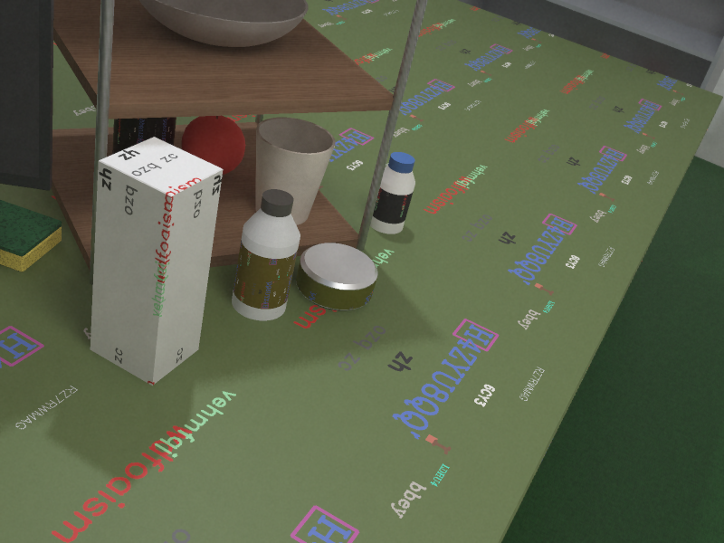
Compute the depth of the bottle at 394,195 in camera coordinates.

The camera is 100.8 cm from the bottle at 394,195.

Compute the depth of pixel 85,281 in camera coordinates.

The camera is 83.5 cm from pixel 85,281.

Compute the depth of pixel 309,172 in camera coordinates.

The camera is 93.2 cm from pixel 309,172.

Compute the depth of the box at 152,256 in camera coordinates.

The camera is 66.7 cm from the box at 152,256.

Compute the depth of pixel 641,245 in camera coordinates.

The camera is 115.8 cm from pixel 641,245.

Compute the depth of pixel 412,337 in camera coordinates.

The camera is 87.5 cm from pixel 412,337.

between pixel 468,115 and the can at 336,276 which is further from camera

The farther one is pixel 468,115.

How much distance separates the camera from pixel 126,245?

Somewhere near 67.6 cm.

